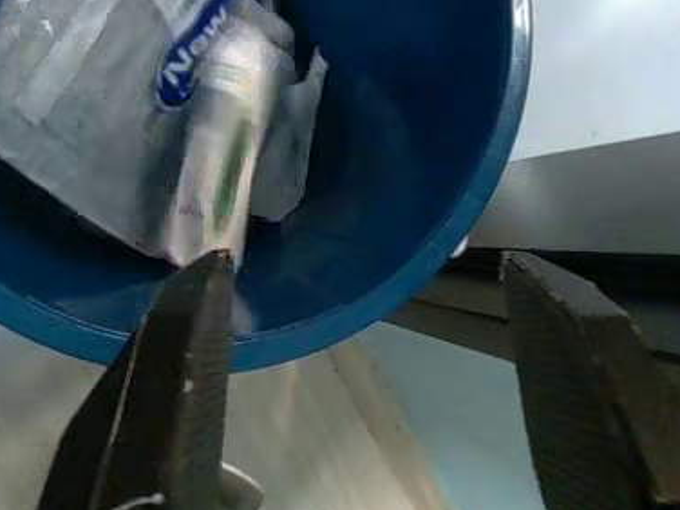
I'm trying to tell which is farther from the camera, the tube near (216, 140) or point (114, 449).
It's the tube near (216, 140).

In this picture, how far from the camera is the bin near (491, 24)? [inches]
It's 13.5in away.

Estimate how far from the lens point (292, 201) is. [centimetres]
About 53.6cm.

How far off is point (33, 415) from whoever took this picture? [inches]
Roughly 21.7in.

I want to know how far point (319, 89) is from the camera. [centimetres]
Its depth is about 52.2cm.

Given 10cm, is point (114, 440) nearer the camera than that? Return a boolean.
true

